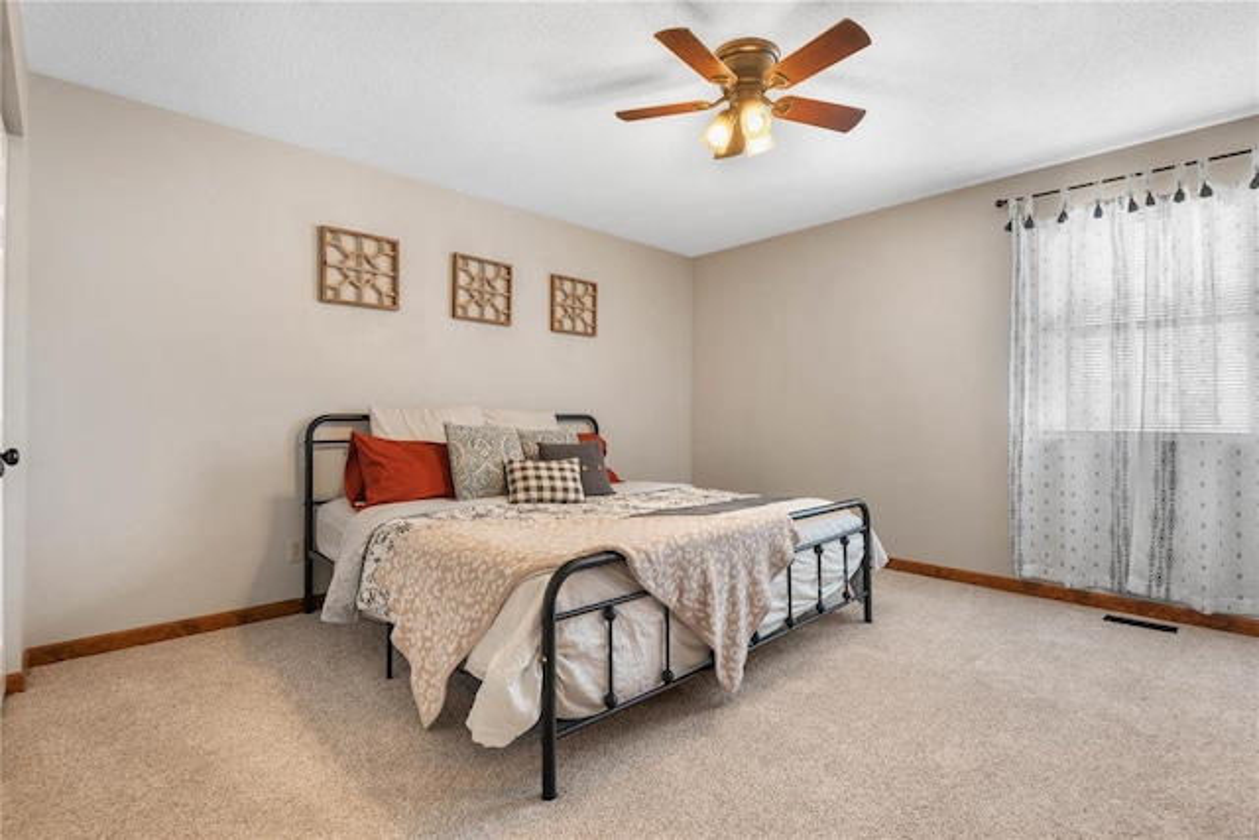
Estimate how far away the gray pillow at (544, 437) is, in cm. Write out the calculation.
Opposite edges: (519, 441), (578, 441)
Physical span ≈ 34.6 cm
Span in pixels = 578 - 519 = 59 px
Focal length ≈ 620 px
Distance from the camera = focal length × physical span / span in pixels = 620 × 34.6 / 59 = 363.6 cm
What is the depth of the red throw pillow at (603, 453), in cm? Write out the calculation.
Opposite edges: (585, 432), (622, 481)
Physical span ≈ 39.9 cm
Span in pixels = √((622 - 585)² + (481 - 432)²) = 61 px
Distance from the camera = focal length × physical span / span in pixels = 620 × 39.9 / 61 = 405.5 cm
